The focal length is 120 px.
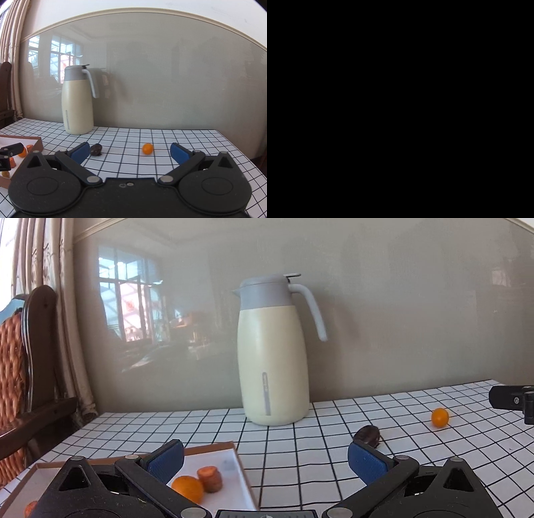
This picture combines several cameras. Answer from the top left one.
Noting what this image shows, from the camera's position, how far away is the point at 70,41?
49.7 centimetres

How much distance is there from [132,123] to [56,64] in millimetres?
502

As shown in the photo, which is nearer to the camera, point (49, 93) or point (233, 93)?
point (233, 93)

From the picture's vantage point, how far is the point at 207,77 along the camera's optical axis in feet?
1.584

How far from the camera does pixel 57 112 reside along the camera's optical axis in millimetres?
602

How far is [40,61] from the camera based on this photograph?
53.7 centimetres

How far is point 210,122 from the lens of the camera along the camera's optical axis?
1.751 feet

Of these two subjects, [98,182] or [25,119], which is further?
[25,119]

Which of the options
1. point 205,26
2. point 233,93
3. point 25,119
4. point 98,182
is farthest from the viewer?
point 25,119

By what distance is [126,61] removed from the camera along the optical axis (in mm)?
505

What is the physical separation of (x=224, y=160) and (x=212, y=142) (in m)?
0.429

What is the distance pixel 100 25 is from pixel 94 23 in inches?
1.58

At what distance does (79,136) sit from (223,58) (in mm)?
753

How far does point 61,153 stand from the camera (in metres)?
0.079

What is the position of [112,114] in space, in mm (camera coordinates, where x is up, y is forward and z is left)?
(-2, 571, 86)

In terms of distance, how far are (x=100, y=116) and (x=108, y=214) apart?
56.1 cm

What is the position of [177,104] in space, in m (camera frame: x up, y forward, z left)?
(0.043, 0.531, -0.210)

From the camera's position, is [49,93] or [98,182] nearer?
[98,182]

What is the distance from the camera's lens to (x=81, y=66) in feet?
1.372

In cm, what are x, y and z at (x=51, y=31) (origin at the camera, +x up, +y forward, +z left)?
(46.7, 48.6, 45.6)

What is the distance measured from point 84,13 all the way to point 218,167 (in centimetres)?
75.7

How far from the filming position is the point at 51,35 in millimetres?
493

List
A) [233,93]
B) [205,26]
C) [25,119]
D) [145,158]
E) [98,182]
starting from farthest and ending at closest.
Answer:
[25,119], [233,93], [205,26], [145,158], [98,182]
